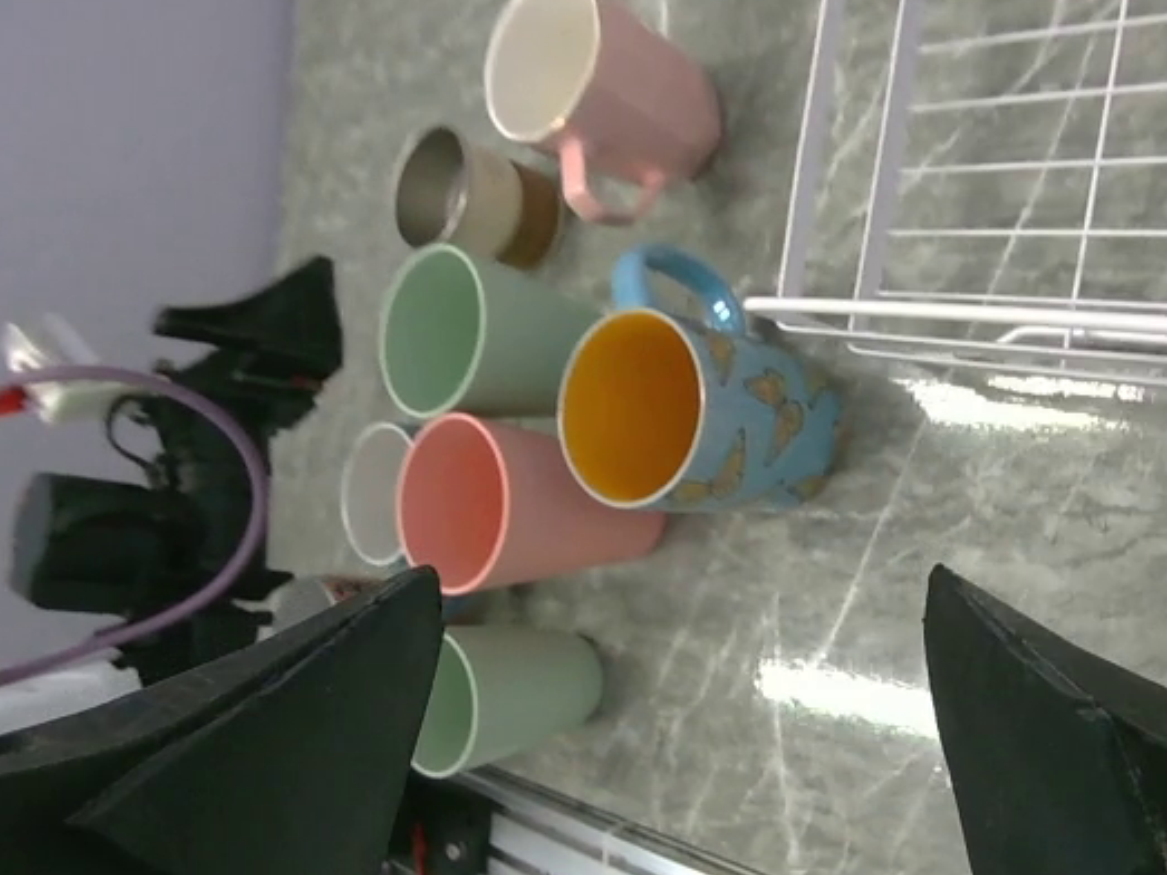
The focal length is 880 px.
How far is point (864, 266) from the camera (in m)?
0.384
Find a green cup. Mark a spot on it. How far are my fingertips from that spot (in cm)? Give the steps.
Where the fingertips would meet: at (676, 588), depth: about 14.9 cm
Green cup: at (516, 686), depth: about 46.2 cm
Ahead = object depth - fingertip depth = 46.2 - 14.9 = 31.3 cm
Right of the fingertips: about -9.6 cm
Down from the fingertips: about 9.0 cm
Distance = sqrt(ahead^2 + right^2 + down^2) = sqrt(31.3^2 + (-9.6)^2 + 9.0^2) = 34.0 cm
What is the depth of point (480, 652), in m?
0.454
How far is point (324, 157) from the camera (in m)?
0.765
